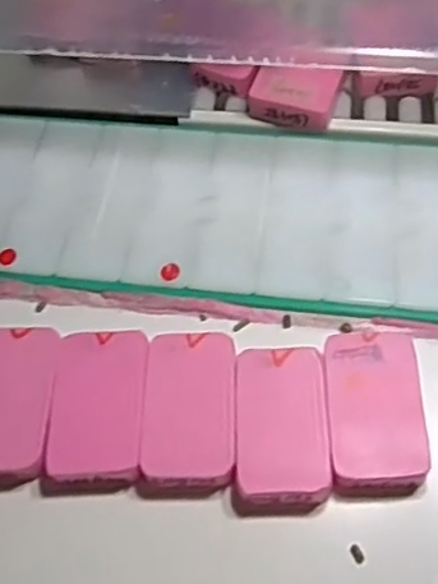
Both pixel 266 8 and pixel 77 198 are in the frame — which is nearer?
pixel 77 198

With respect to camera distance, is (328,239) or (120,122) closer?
(328,239)

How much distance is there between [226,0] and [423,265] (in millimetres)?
249

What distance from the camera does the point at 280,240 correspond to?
42.3cm

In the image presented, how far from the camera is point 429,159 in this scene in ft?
1.440

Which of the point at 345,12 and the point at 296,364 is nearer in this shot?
the point at 296,364

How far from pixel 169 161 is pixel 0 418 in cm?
17.7

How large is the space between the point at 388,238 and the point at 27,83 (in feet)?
0.951

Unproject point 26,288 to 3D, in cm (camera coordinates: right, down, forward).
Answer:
(-10.9, -0.4, 42.9)

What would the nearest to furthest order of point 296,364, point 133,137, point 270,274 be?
point 296,364
point 270,274
point 133,137

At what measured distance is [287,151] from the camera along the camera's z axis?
17.72 inches

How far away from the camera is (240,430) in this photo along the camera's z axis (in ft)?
1.201

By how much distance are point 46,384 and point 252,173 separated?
0.169 meters

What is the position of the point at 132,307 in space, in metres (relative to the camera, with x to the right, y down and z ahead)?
(-0.048, 0.007, 0.421)

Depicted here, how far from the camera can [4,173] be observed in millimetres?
463

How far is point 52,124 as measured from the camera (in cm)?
48.0

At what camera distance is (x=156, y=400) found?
37.5 centimetres

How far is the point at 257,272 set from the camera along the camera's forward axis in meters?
0.416

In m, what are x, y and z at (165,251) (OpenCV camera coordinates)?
(-0.030, -0.024, 0.426)

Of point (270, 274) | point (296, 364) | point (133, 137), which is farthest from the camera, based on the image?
point (133, 137)

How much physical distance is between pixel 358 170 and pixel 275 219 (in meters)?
0.061

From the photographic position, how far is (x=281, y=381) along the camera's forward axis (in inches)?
14.74

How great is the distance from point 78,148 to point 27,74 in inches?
4.27
